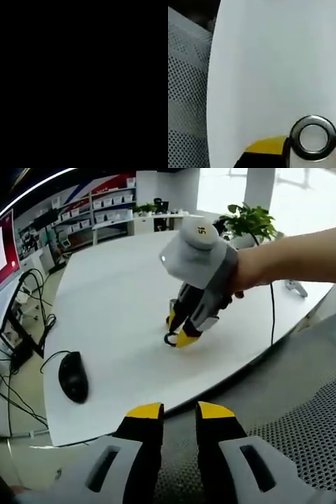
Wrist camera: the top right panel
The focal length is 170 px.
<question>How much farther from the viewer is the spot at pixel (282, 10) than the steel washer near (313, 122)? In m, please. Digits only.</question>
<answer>0.073</answer>
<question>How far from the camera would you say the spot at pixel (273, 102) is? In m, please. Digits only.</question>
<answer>0.165</answer>
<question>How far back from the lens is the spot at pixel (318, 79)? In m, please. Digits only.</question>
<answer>0.157</answer>
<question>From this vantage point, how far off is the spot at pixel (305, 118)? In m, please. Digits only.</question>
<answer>0.127</answer>
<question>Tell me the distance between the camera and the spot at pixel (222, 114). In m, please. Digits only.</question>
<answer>0.180</answer>
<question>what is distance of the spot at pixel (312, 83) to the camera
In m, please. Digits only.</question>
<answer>0.158</answer>
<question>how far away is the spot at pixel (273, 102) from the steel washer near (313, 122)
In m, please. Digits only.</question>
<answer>0.049</answer>
